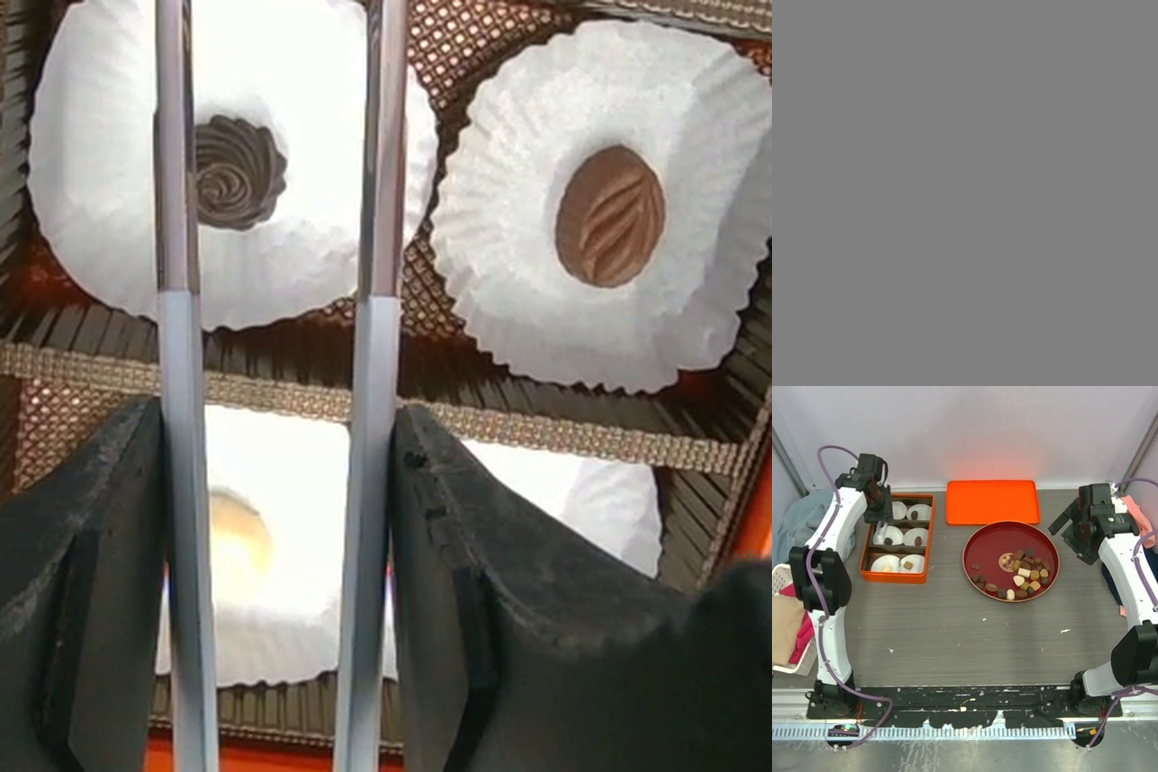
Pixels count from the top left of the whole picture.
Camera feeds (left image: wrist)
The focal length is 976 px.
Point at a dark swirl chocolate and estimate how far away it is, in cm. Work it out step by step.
Location: (241, 172)
Edge pixels: (240, 117), (240, 230)
Apparent size = 230 - 117 = 113 px
True size ≈ 2.8 cm
Depth = focal length · true size / apparent size = 976 · 2.8 / 113 = 24.2 cm
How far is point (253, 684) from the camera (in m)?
0.277
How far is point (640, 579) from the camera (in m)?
0.078
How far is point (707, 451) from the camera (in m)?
0.239
